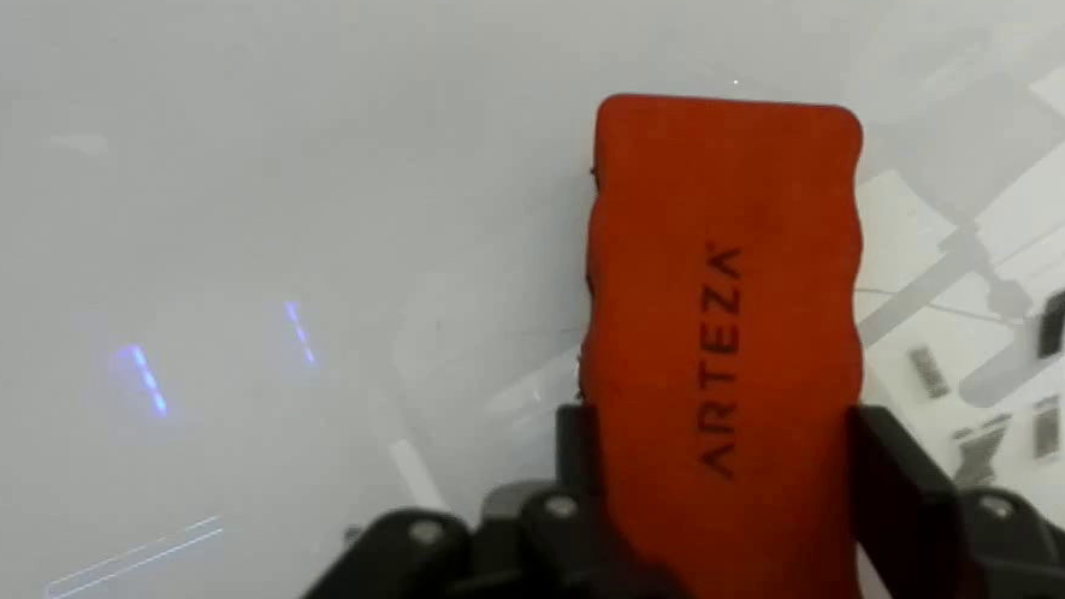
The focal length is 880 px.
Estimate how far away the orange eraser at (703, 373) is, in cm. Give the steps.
Actual size ≈ 5.3 cm
Edges: (580, 375), (860, 371)
Size in the image = √((860 − 580)² + (375 − 371)²) = 280 px
Distance = focal length × actual size / size in the image = 880 × 5.3 / 280 = 16.7 cm
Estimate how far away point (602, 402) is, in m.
0.163
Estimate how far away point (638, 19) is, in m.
0.233
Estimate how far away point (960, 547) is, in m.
0.114
